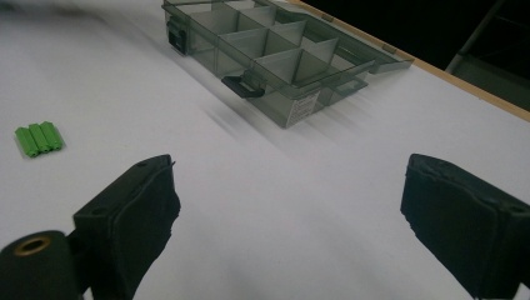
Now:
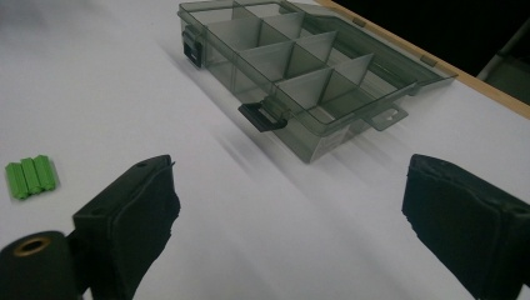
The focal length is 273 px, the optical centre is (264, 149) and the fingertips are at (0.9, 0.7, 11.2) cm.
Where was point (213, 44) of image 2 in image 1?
[196, 30]
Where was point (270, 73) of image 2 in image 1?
[249, 53]
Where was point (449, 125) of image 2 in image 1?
[407, 99]
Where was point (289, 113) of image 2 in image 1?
[266, 83]
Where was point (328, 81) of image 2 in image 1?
[299, 60]
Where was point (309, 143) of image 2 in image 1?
[284, 111]
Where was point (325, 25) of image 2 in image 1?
[296, 19]
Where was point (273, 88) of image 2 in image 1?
[251, 62]
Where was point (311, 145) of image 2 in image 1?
[286, 112]
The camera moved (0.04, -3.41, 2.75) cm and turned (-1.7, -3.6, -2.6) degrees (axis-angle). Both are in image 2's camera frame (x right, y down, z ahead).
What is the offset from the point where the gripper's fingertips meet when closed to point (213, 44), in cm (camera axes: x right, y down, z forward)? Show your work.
Same point in image 1: (196, 30)
Lens distortion: small
With the camera's turn undone = (196, 30) rotated by (1.7, 3.6, 2.6) degrees = (219, 19)
Disparity in y = 19 − 44 = -25 px
Pixels from centre = 19 − 149 = -130 px
Depth = (focal length × move down − pixels from centre × move ahead) / disparity = (273 × (-3.41) − (-130) × 2.75) / (-25) = (-930.93 − (-357.5)) / (-25) = -573.43 / (-25) = 22.9 cm
Right of the camera = (x − centre x) × depth / focal length = (213 − 264) × 22.9 / 273 = -4.3 cm
Down from the camera = (y − centre y) × depth / focal length = (44 − 149) × 22.9 / 273 = -8.8 cm
Offset = (right, down, depth) − fingertips = (-4.3, -8.8, 22.9) − (0.9, 0.7, 11.2) = (-5.2, -9.5, 11.7) cm
Is that point where the fingertips would close? no
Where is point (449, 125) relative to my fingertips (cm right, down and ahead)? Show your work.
Same point in image 1: (407, 99)
Lens distortion: small
With the camera's turn undone = (407, 99) rotated by (1.7, 3.6, 2.6) degrees = (433, 96)
Disparity in y = 96 − 125 = -29 px
Pixels from centre = 96 − 149 = -53 px
Depth = (focal length × move down − pixels from centre × move ahead) / disparity = (273 × (-3.41) − (-53) × 2.75) / (-29) = (-930.93 − (-145.75)) / (-29) = -785.18 / (-29) = 27.1 cm
Right of the camera ≈ 18.6 cm
Down from the camera ≈ -2.4 cm
Offset = (right, down, depth) − fingertips = (18.6, -2.4, 27.1) − (0.9, 0.7, 11.2) = (17.7, -3.1, 15.9) cm
Is that point where the fingertips would close? no
